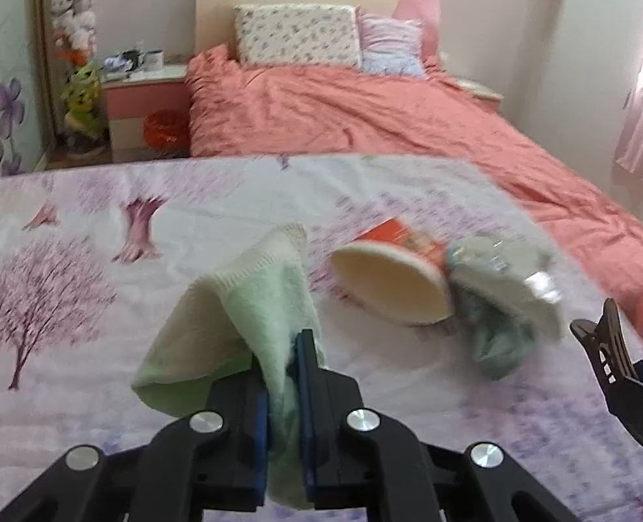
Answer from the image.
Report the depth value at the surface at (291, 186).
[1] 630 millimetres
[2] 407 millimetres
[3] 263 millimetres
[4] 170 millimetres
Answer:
2
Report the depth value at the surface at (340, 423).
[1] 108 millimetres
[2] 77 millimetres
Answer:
2
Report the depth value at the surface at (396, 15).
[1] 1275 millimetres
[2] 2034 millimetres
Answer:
2
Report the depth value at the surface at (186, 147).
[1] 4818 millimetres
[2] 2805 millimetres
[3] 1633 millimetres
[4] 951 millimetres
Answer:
3
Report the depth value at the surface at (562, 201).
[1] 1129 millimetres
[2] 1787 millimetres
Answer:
1
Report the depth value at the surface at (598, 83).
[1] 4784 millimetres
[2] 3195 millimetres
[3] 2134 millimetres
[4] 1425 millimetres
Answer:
3
